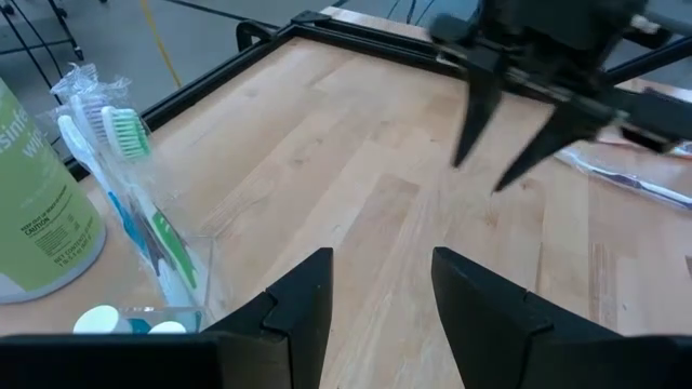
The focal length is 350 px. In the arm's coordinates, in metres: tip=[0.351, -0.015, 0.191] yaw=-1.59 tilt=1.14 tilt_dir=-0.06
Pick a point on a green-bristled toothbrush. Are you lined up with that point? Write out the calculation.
Green-bristled toothbrush: at (128, 141)
Where the gripper would land if it went straight down: below the picture
Error right in the picture ≈ -0.126 m
Error up in the picture ≈ 0.089 m
Picture right, in the arm's axes = (cos(yaw), sin(yaw)) = (cos(-1.59), sin(-1.59)) = (-0.019, -1.000)
Picture up, in the arm's axes = (-sin(yaw), cos(yaw)) = (1.000, -0.019)
Move = error right × picture right + error up × picture up = -0.126 × (-0.019, -1.000) + 0.089 × (1.000, -0.019) = (0.091, 0.124) m
Goal = tip + move = (0.351, -0.015) + (0.091, 0.124) = (0.442, 0.109) m
Length of the move = √(0.091² + 0.124²) = 0.154 m
Lined up (within 0.02 m)? 0.154 ≥ 0.02, so no
